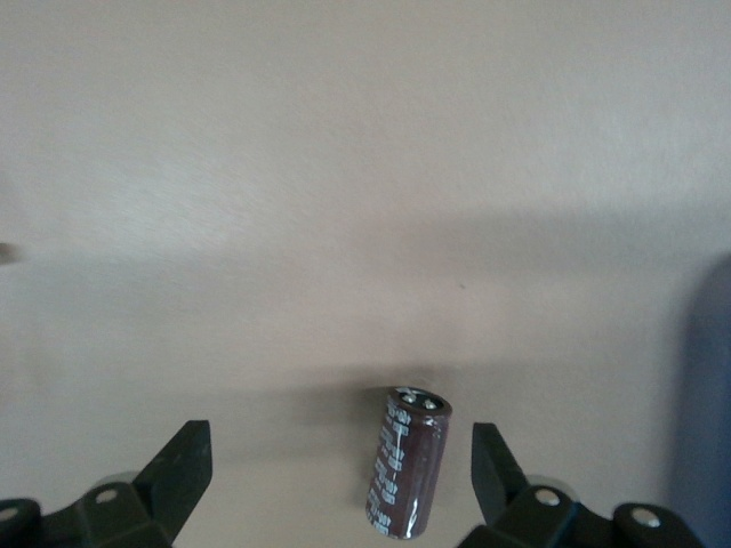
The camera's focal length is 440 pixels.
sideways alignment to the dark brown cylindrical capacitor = Right by 0.030 meters
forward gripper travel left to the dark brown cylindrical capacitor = 0.031 meters
